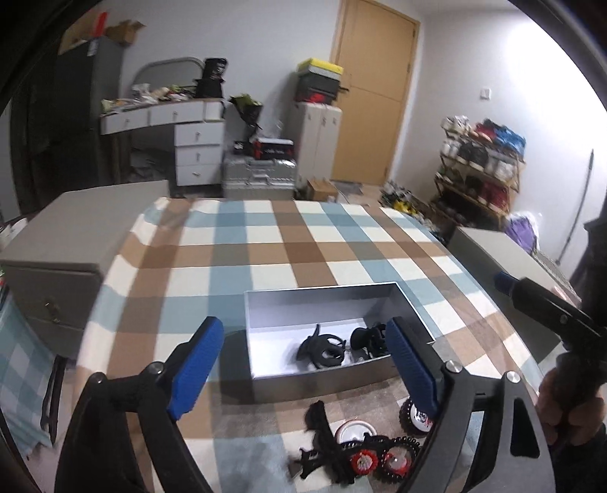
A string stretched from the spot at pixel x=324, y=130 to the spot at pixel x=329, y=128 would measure 0.04 m.
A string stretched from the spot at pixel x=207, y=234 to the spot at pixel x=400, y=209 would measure 1.56 m.
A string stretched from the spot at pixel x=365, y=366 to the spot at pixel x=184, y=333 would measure 0.20 m.
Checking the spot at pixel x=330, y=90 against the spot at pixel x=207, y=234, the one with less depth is the spot at pixel x=207, y=234.
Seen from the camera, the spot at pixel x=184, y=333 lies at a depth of 0.24 m.
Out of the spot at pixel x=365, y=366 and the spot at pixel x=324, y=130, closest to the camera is the spot at pixel x=365, y=366.
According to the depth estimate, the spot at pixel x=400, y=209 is 1.64 m from the camera.
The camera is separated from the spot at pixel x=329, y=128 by 1.48 m.
